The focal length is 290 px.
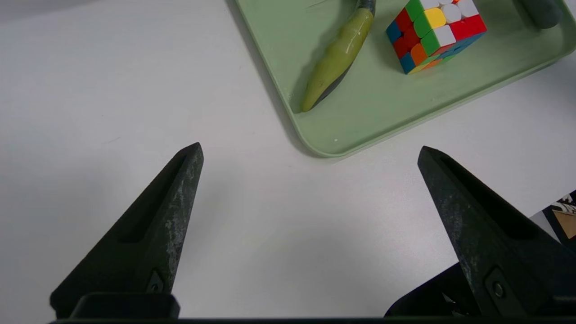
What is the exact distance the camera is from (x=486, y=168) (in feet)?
1.011

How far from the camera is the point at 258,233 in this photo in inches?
10.08

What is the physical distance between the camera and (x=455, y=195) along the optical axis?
95 mm

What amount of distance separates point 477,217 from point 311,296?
202mm

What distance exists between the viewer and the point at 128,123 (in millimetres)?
252

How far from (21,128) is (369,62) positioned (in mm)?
319

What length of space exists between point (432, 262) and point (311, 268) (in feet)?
0.399

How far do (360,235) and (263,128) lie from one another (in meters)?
0.135

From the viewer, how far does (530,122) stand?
32.8 cm

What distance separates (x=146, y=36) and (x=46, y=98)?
10.0 centimetres

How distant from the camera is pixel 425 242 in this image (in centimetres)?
28.2

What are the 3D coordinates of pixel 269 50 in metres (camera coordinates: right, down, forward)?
(-0.018, -0.110, 0.282)

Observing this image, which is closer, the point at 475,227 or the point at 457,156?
the point at 475,227

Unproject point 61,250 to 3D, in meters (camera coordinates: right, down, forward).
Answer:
(-0.178, 0.068, 0.227)

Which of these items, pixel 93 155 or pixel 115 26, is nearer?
pixel 93 155

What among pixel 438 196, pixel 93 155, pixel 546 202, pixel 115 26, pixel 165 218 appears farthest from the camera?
pixel 546 202

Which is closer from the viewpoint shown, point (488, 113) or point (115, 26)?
point (115, 26)

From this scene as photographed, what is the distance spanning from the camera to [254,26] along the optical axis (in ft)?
0.930

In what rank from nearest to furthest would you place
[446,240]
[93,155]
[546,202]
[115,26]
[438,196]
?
1. [438,196]
2. [93,155]
3. [115,26]
4. [446,240]
5. [546,202]

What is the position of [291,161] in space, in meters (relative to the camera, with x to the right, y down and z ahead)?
(0.004, -0.002, 0.272)

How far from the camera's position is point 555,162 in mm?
325

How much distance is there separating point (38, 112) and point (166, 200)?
23.6cm

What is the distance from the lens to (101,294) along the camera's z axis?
60 millimetres
